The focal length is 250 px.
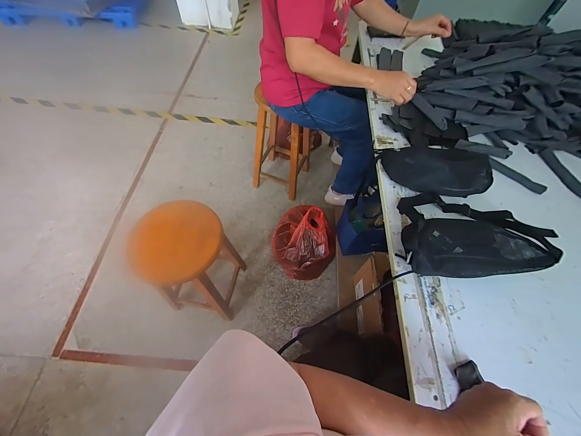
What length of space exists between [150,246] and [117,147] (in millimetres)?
1348

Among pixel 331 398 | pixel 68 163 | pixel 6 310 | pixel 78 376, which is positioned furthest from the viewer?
pixel 68 163

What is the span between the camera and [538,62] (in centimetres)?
68.4

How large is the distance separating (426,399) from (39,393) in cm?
143.8

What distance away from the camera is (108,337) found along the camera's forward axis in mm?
1137

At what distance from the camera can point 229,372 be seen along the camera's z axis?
212 millimetres

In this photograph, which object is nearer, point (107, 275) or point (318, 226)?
point (318, 226)

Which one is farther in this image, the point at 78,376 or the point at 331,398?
the point at 78,376

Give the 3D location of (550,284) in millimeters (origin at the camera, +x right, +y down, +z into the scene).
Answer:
(569, 146, 546)

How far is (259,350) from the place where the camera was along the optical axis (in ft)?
0.92

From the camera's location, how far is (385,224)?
61.5 centimetres

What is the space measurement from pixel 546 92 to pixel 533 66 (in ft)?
0.29

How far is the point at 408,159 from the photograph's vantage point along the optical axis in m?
0.64

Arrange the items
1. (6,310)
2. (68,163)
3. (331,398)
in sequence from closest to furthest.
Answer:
1. (331,398)
2. (6,310)
3. (68,163)

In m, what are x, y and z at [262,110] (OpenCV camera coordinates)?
(-0.127, -0.482, 1.119)

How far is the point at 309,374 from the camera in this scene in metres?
0.32

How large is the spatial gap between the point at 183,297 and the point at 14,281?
0.90 metres

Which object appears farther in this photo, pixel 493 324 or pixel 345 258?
pixel 345 258

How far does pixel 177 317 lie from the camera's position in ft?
3.90

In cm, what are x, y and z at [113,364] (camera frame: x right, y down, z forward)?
(-76.1, 62.7, 106.8)

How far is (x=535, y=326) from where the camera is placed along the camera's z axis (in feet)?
1.63

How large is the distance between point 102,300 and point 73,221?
550 millimetres

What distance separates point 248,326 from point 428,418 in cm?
99.5
